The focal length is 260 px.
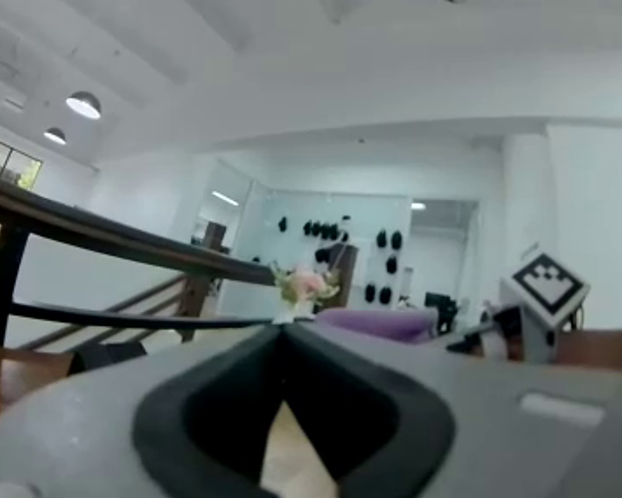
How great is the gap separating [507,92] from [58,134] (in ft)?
23.138

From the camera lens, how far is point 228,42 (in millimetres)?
2999

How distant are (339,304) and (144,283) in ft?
5.755

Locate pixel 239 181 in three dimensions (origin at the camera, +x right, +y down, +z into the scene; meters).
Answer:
(-1.328, -1.242, 4.659)

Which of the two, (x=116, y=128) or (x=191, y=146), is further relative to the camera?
(x=116, y=128)

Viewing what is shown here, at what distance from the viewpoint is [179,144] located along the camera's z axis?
3.181 meters

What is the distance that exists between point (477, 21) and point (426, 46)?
0.657 metres

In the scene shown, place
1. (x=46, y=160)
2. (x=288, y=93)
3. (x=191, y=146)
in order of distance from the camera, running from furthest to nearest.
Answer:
(x=46, y=160), (x=191, y=146), (x=288, y=93)

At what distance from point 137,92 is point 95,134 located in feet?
5.106

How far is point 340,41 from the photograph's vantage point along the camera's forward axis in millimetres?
2471

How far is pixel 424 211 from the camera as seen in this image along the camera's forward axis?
4.763 metres

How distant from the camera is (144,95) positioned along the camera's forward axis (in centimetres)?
399.7

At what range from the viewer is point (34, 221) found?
0.392m

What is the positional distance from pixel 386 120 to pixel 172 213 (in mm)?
3077

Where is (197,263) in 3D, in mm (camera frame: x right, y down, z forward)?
(-374, 58, 830)

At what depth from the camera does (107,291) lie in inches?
73.07

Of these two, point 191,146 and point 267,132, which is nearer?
point 267,132

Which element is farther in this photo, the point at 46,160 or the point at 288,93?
the point at 46,160

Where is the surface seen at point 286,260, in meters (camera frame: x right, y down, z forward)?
(-0.471, 0.229, 5.174)

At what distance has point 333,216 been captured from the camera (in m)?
4.986

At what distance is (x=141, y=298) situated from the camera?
2.069 meters

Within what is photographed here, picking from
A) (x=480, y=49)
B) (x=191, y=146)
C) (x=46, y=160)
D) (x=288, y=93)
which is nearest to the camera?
(x=480, y=49)

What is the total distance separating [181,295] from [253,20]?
3721mm
